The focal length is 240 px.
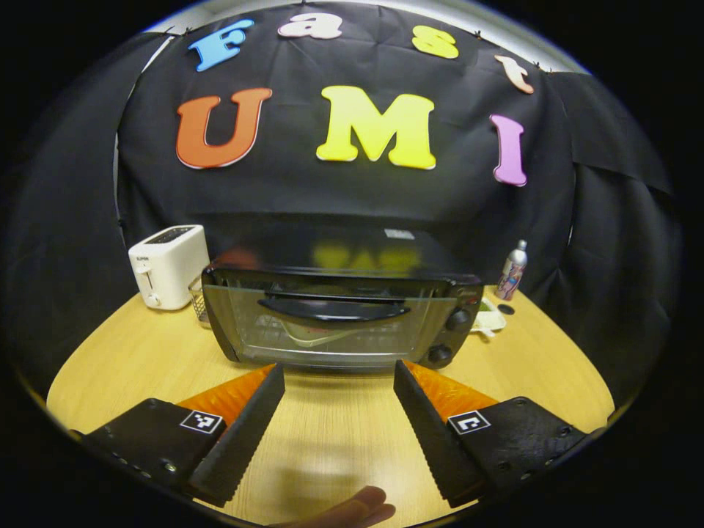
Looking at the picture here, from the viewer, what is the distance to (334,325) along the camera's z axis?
209mm

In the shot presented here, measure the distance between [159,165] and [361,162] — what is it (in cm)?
60.1

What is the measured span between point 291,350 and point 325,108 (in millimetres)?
627

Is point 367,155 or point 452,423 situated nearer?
point 452,423

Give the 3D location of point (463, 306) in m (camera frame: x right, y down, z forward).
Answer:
(0.120, 0.052, 0.229)

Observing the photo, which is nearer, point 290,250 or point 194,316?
point 290,250

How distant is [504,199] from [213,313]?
30.85 inches

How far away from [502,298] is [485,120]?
1.985ft

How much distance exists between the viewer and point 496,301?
494 mm

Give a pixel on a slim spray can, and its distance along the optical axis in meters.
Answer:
(512, 270), 0.471 meters

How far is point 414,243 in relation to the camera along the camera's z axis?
1.100 ft

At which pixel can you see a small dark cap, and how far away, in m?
(505, 309), 0.461 m

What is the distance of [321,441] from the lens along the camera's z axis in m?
0.190

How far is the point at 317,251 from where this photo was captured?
27.2 centimetres

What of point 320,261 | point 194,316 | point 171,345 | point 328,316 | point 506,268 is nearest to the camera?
point 328,316

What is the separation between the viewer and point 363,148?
0.540 m

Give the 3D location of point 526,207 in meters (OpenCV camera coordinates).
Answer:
(0.587, -0.216, 0.604)

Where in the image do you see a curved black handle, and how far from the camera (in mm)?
(332, 309), 212 mm

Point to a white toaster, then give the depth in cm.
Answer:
[168,265], 33.6 cm

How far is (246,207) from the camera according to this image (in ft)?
1.842

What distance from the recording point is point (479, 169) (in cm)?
55.9
